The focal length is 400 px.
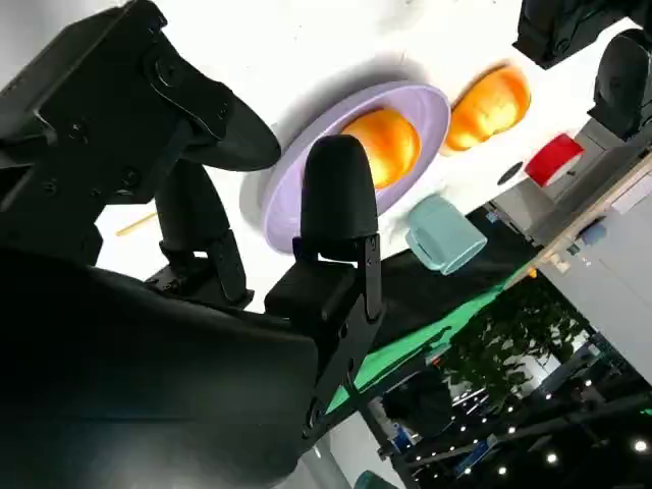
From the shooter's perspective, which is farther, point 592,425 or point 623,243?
point 592,425

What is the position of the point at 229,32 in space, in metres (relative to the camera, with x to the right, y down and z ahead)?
(-0.048, -0.108, 0.197)

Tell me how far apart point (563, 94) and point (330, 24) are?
1.509ft

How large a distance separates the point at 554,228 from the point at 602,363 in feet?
8.756

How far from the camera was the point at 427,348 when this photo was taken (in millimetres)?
1286

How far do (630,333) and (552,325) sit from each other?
4.185ft

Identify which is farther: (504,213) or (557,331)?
(557,331)

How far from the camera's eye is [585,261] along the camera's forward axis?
2197 millimetres

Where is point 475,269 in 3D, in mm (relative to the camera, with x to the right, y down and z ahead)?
(409, 57, 1099)

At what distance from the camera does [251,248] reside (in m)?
0.379

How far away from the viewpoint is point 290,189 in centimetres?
33.2

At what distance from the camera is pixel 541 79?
1.523ft

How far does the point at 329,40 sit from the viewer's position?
0.238m

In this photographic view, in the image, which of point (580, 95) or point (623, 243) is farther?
point (623, 243)

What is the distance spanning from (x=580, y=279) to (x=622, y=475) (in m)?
2.675

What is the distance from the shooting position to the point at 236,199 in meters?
0.307

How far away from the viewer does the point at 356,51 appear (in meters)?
0.258

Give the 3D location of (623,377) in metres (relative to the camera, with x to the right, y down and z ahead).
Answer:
(2.805, 1.219, 3.727)

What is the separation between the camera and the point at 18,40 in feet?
0.514

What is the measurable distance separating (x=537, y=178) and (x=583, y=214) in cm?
129.4

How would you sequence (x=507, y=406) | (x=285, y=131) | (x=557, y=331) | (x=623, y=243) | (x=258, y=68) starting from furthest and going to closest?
(x=507, y=406) → (x=557, y=331) → (x=623, y=243) → (x=285, y=131) → (x=258, y=68)

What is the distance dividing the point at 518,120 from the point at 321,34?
0.252 meters

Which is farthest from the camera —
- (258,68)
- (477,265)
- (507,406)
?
(507,406)
